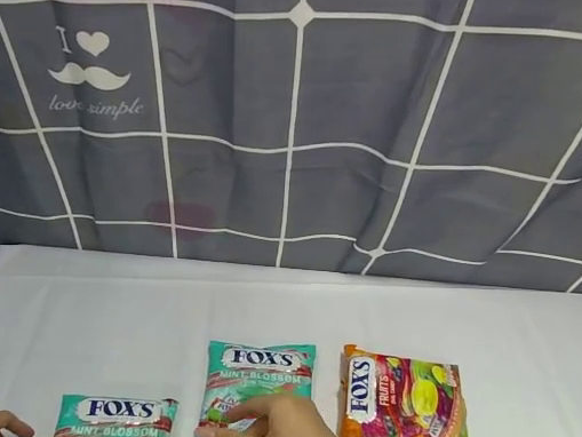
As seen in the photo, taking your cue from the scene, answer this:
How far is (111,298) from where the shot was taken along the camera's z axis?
723mm

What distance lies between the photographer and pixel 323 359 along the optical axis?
2.186 feet

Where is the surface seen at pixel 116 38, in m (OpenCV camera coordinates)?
(-0.181, -0.205, 0.552)

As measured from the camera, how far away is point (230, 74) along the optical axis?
56.5cm

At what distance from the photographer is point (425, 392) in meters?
0.618

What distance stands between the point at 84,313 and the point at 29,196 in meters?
0.199

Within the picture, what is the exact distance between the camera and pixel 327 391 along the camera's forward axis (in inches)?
24.95

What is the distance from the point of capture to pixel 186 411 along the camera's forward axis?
58.2 cm

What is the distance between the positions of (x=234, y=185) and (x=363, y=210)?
175mm

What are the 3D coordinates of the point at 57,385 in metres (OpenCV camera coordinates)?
(-0.278, 0.220, 0.590)

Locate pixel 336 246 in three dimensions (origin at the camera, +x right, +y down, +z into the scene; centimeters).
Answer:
(6.5, 4.6, 76.7)

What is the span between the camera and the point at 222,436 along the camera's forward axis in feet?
1.493

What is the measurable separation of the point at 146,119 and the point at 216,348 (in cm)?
32.4

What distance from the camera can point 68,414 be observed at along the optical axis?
1.818 feet

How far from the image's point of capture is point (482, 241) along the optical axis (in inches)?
28.33
